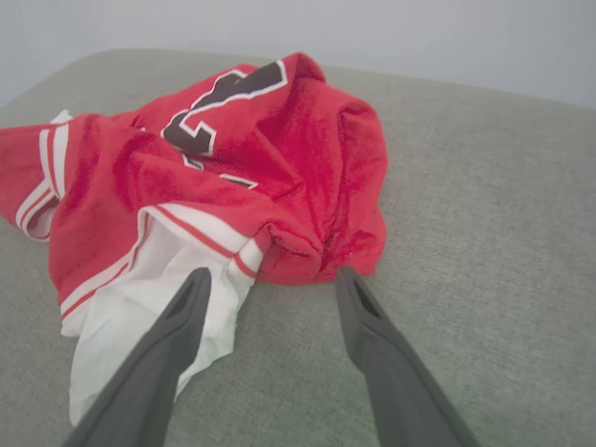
Prompt: Measure the straight-line distance from the garment @ (x=217, y=185) to point (x=52, y=88). Measure in cm. Digits only. It may not be in the frame, in which case answer unknown.
Response: 41.2

Prompt: What's the depth to point (x=138, y=102)? Measure in cm. Digits only.
Response: 32.8

